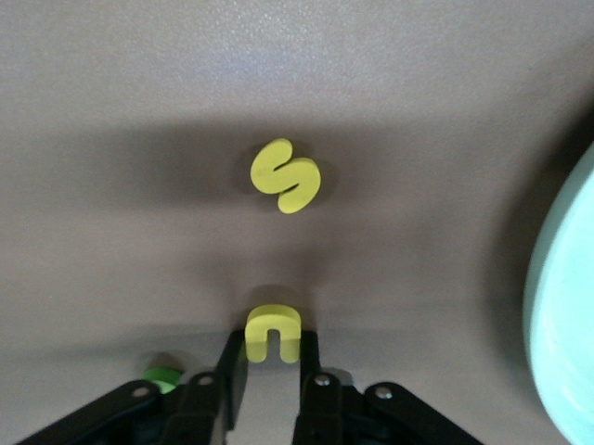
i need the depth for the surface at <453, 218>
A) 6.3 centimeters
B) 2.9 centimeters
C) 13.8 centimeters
C)
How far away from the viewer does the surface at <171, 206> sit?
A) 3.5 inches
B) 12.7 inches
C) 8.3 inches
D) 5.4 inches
D)
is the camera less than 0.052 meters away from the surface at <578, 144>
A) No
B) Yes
A)
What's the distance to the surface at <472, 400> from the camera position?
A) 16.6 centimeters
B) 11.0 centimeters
A)
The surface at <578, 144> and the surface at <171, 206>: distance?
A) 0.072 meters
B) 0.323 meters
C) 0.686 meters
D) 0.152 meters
D)
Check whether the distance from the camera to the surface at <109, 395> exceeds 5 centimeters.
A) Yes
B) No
A)
